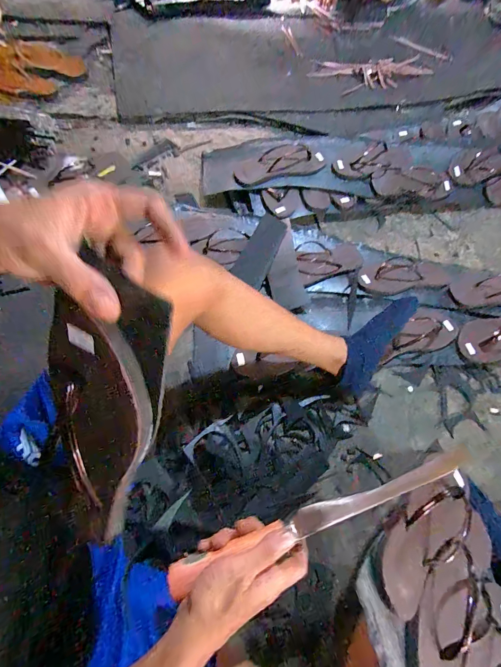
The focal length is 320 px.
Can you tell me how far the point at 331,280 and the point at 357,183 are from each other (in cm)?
30.9

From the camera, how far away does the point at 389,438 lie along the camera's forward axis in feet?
1.985

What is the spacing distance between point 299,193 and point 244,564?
780 mm

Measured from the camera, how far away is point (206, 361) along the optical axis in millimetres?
633

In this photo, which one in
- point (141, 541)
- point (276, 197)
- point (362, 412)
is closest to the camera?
point (141, 541)

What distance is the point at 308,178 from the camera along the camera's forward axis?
82.0cm

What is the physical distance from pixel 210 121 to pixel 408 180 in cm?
57.8

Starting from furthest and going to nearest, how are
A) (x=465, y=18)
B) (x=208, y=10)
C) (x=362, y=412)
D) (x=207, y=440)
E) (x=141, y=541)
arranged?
(x=465, y=18), (x=208, y=10), (x=362, y=412), (x=207, y=440), (x=141, y=541)

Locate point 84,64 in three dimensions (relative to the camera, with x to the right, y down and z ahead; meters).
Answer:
(-0.484, -0.789, 0.942)

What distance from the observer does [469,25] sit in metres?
1.392

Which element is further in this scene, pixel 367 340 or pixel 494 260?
pixel 494 260

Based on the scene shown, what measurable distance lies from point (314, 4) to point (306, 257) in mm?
1317

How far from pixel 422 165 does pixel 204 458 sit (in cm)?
93.1

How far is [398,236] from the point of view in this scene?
85.0 centimetres

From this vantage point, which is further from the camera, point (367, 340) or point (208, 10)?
point (208, 10)

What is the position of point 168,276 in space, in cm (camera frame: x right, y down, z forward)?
(-9.9, -6.9, 39.0)

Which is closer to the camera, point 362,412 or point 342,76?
point 362,412

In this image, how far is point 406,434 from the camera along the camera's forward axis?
61.5 cm

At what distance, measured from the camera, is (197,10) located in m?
1.102

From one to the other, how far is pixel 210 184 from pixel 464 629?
925 mm

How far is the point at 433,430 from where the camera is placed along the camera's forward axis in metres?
0.625

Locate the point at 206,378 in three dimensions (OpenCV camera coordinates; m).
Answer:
(-0.084, 0.086, 0.621)

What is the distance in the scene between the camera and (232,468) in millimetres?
549
